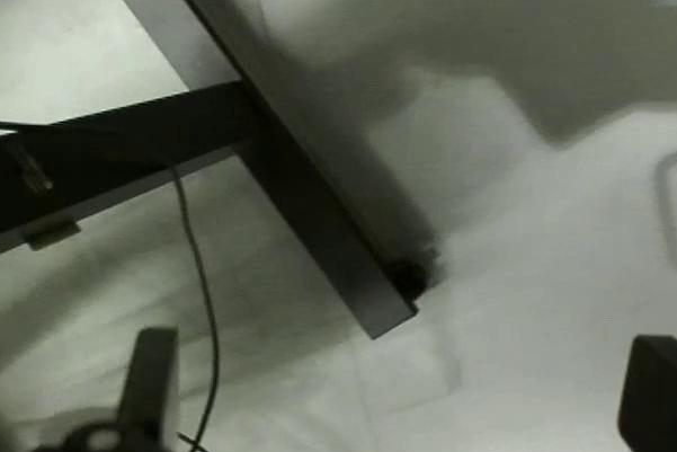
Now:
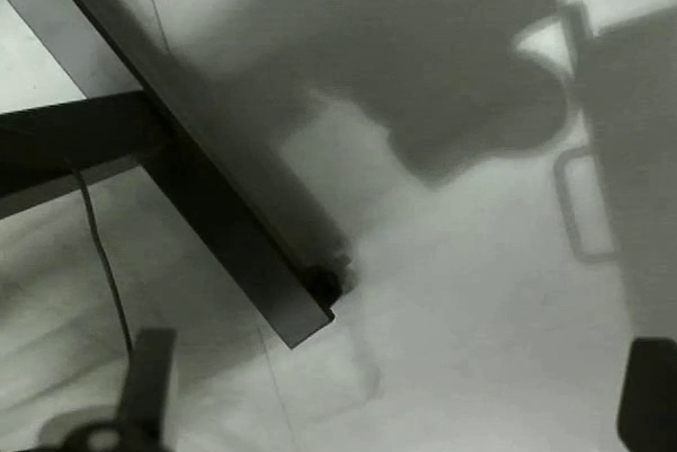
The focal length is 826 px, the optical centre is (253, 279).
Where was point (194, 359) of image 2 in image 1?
[277, 342]
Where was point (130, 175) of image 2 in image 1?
[223, 164]
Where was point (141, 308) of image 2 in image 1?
[227, 290]
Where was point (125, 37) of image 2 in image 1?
[226, 27]
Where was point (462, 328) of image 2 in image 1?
[549, 328]
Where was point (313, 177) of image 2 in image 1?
[405, 170]
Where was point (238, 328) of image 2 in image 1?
[323, 314]
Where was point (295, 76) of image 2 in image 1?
[392, 68]
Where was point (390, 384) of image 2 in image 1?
[472, 379]
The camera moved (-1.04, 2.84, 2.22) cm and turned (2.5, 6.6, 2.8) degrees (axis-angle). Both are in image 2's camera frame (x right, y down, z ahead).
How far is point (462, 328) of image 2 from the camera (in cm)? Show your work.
Match in image 1: (549, 328)
Lens distortion: small
With the camera's turn undone = (549, 328) rotated by (-2.5, -6.6, -2.8) degrees = (449, 350)
Disparity in y = 350 - 328 = 22 px
Pixels from centre = 350 - 279 = 71 px
Depth = (focal length * move down - pixels from centre * move ahead) / disparity = (826 * 2.84 - 71 * 2.22) / 22 = (2345.84 - 157.62) / 22 = 2188.22 / 22 = 99.5 cm
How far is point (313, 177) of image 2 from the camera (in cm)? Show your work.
Match in image 1: (405, 170)
Lens distortion: small
With the camera's turn undone = (405, 170) rotated by (-2.5, -6.6, -2.8) degrees = (303, 203)
Disparity in y = 203 - 177 = 26 px
Pixels from centre = 203 - 279 = -76 px
Depth = (focal length * move down - pixels from centre * move ahead) / disparity = (826 * 2.84 - (-76) * 2.22) / 26 = (2345.84 - (-168.72)) / 26 = 2514.56 / 26 = 96.7 cm
